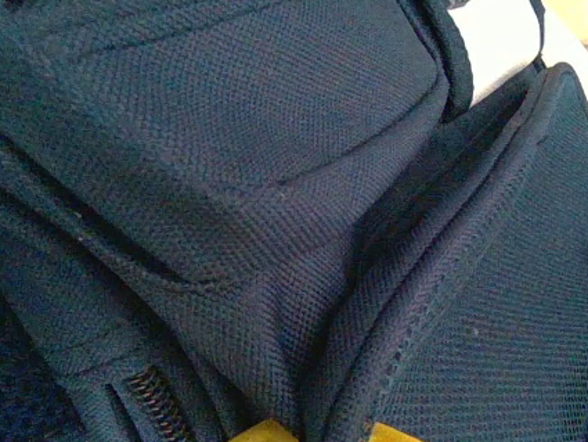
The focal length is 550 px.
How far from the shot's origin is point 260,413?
8.5cm

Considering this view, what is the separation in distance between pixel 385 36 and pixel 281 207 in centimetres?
6.8

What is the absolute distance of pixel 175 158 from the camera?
75 mm

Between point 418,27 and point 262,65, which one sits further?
point 418,27

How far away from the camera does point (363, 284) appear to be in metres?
0.098

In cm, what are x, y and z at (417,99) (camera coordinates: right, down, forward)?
(3.0, -2.9, 13.2)

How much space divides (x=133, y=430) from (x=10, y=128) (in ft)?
0.165

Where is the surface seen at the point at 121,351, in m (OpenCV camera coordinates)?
(-0.027, 0.020, 0.084)

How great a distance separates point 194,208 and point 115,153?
12 millimetres

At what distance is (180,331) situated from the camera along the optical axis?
81 millimetres

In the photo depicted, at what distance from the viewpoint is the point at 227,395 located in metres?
0.088

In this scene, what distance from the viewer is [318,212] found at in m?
0.089

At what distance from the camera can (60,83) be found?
0.068 meters

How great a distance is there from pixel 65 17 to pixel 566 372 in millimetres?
161

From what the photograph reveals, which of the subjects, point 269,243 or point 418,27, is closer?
point 269,243

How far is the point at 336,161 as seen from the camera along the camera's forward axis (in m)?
0.101
